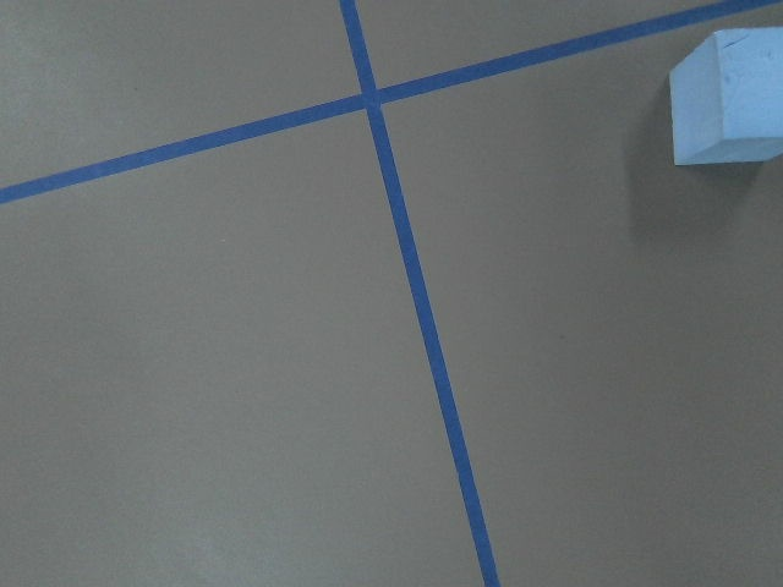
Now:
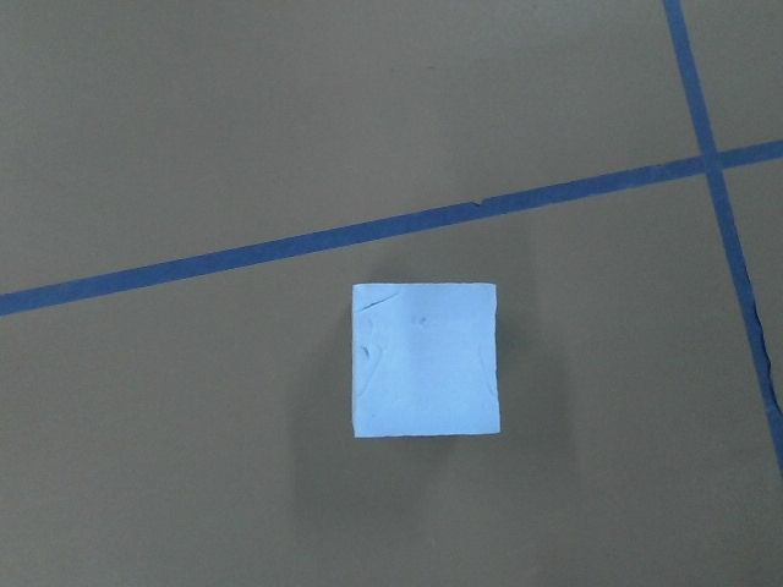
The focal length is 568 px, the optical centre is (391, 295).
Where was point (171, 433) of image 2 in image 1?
[537, 179]
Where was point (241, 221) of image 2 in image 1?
[580, 17]
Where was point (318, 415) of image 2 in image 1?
[645, 163]
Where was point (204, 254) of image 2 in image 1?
[554, 44]
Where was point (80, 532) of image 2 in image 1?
[475, 252]
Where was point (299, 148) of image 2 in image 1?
out of view
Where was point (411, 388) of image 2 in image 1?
[762, 103]
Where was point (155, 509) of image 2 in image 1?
[528, 234]
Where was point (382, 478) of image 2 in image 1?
[696, 209]
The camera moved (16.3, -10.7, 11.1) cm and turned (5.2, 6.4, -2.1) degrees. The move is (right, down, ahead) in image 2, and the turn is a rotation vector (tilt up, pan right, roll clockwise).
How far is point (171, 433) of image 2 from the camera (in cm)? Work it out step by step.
In image 1: (537, 179)
Lens distortion: small
Corrected for the turn = (537, 179) rotated by (-5.2, -6.4, 2.1) degrees = (472, 238)
Parallax in x = 472 - 171 = 301 px
Pixels from centre = 472 - 391 = 81 px
Depth = (focal length * move right - pixels from centre * move ahead) / parallax = (568 * 16.3 - 81 * 11.1) / 301 = (9258.4 - 899.1) / 301 = 8359.3 / 301 = 27.8 cm
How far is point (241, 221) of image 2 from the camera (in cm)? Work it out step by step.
In image 1: (580, 17)
Lens distortion: small
Corrected for the turn = (580, 17) rotated by (-5.2, -6.4, 2.1) degrees = (514, 91)
Parallax in x = 514 - 241 = 273 px
Pixels from centre = 514 - 391 = 123 px
Depth = (focal length * move right - pixels from centre * move ahead) / parallax = (568 * 16.3 - 123 * 11.1) / 273 = (9258.4 - 1365.3) / 273 = 7893.1 / 273 = 28.9 cm
